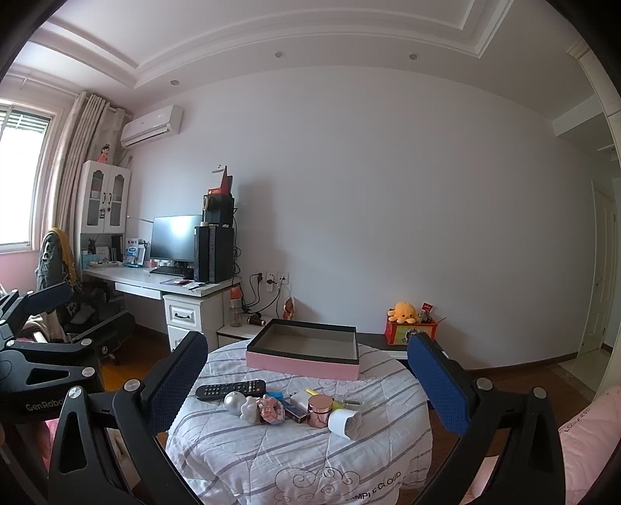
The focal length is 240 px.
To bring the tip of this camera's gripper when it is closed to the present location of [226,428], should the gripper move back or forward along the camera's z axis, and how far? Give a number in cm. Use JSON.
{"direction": "forward", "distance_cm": 19.6}

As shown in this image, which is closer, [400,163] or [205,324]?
[205,324]

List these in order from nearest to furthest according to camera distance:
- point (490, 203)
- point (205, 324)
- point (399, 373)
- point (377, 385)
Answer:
1. point (377, 385)
2. point (399, 373)
3. point (205, 324)
4. point (490, 203)

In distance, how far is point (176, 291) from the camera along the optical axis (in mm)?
1264

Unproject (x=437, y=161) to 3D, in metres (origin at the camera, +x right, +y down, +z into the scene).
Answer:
(0.979, -0.773, 1.463)

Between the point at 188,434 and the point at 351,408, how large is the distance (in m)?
0.314

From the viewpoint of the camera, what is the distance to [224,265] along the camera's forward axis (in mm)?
1565

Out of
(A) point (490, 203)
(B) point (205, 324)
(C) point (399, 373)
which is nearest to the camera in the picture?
(C) point (399, 373)

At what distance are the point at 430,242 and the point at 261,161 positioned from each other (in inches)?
54.37

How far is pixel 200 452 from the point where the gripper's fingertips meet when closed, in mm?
351

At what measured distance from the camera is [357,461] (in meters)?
0.270

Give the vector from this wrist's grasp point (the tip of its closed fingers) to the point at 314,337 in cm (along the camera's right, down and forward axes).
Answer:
(2.7, 19.9, 63.4)

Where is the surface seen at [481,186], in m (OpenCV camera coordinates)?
(1.357, -0.613, 1.413)

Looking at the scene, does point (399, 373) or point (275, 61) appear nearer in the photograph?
point (399, 373)

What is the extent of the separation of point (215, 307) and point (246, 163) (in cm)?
109.3

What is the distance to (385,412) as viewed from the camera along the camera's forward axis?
391mm

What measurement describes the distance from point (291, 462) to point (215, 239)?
1.356m

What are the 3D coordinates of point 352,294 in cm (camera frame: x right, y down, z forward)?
(32.5, 19.7, 163.6)

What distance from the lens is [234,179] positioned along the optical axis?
172.3cm

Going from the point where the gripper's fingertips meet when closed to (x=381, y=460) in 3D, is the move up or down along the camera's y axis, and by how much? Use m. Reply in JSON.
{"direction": "down", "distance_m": 0.269}

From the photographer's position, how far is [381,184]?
155.1 cm

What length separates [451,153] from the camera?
4.705 feet

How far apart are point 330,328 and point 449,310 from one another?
125.9 cm

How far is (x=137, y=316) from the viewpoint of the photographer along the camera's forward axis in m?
2.026

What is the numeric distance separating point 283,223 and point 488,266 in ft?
5.269

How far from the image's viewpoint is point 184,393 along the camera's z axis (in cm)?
8.2
